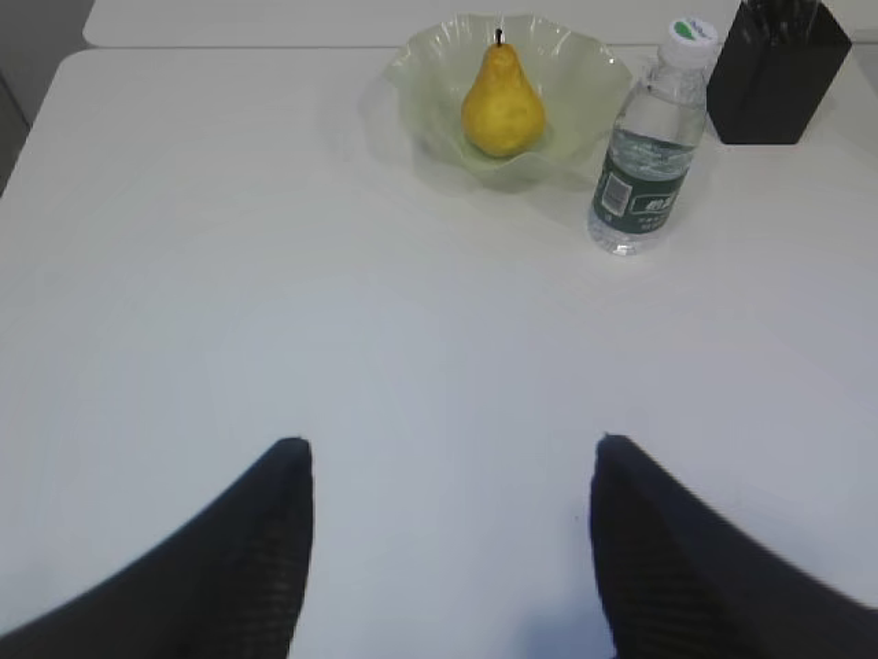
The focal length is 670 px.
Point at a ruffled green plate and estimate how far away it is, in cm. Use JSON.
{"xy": [419, 83], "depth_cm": 62.5}
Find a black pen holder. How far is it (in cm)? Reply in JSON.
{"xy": [778, 70], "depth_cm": 57.2}
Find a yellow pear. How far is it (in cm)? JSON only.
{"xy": [504, 105], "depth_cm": 56.9}
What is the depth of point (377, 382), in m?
0.467
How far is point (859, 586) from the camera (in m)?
0.393
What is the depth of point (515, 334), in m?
0.496
